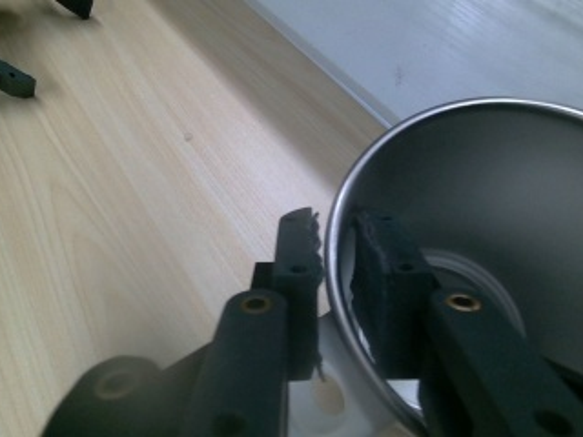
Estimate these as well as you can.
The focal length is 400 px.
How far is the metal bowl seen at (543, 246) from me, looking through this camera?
144 millimeters.

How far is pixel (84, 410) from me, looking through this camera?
52 millimeters.

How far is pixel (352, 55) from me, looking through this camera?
232 millimeters.

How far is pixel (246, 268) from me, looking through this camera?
195 millimeters.

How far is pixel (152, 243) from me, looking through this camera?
207 millimeters.

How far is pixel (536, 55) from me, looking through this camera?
218 millimeters.

